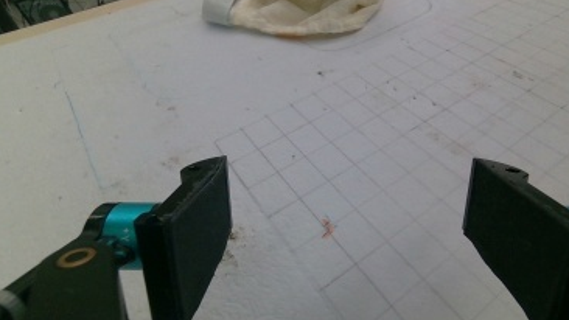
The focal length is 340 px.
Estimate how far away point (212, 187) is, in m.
0.089
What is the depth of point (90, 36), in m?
0.335
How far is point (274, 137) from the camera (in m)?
0.218
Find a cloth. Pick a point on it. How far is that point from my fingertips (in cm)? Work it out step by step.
Where the fingertips would meet: pixel (346, 180), depth ≈ 11.2 cm
Cloth: pixel (321, 2), depth ≈ 31.3 cm
Forward = object depth - fingertip depth = 31.3 - 11.2 = 20.1 cm
Right of the fingertips ≈ -0.4 cm
Down from the fingertips ≈ -15.4 cm
Straight-line distance = √(forward² + right² + down²) = √(20.1² + (-0.4)² + (-15.4)²) = 25.3 cm
